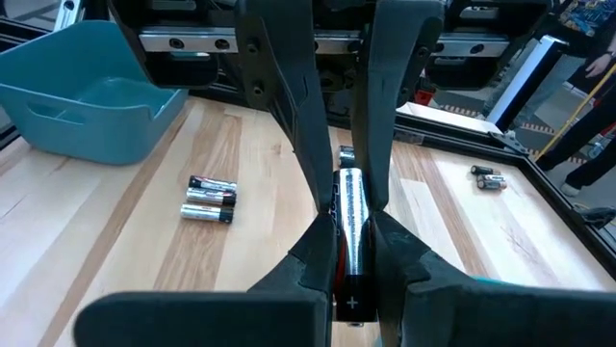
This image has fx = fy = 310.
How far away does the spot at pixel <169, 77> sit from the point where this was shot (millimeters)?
158 mm
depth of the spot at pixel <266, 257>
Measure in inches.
11.6 in
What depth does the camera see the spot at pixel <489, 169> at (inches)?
20.1 in
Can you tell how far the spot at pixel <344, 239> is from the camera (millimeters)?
99 mm
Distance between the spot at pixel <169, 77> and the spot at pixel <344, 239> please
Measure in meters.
0.123 m
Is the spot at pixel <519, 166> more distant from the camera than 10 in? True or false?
true
